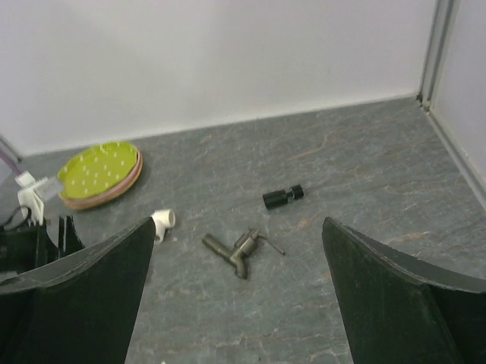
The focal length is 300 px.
the faucet distance along gripper axis = 15 cm.
